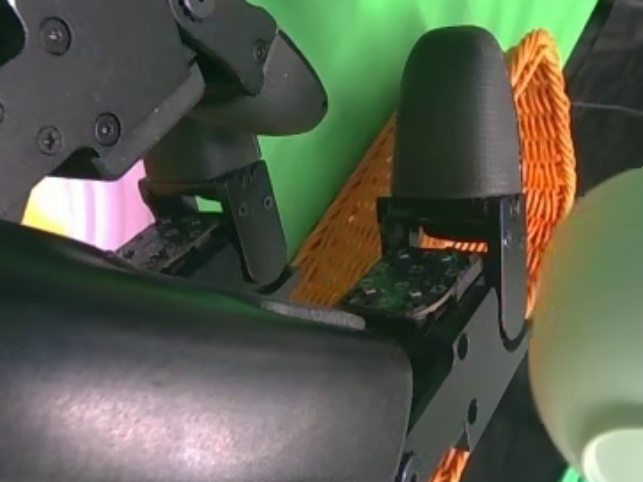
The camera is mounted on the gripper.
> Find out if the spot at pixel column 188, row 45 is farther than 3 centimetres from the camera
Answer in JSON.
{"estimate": true}
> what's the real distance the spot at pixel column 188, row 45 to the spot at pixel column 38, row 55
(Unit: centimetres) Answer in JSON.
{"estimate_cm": 2.0}
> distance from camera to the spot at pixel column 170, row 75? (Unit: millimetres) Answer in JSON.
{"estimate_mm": 78}
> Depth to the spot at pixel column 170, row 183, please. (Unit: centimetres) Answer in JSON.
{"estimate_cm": 11.7}
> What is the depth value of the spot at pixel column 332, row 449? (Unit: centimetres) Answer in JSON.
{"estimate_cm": 6.4}
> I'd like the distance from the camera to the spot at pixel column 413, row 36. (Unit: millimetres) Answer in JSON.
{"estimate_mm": 414}
